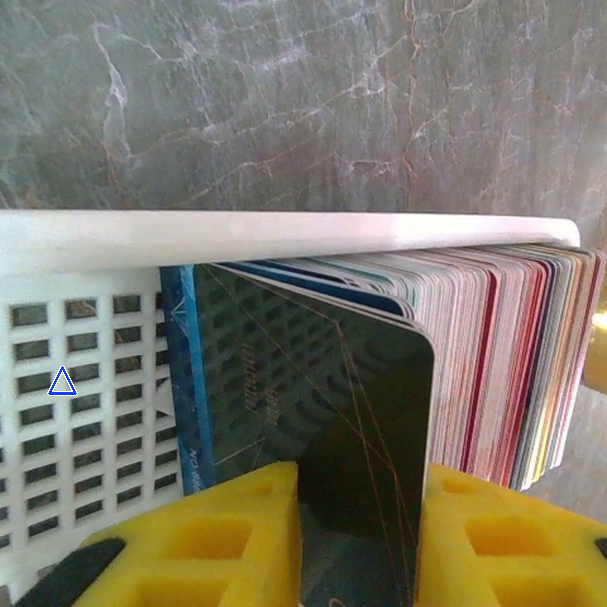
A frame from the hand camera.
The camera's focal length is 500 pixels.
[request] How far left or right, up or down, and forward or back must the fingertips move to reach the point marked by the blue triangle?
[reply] 64mm left, 10mm up, 19mm forward
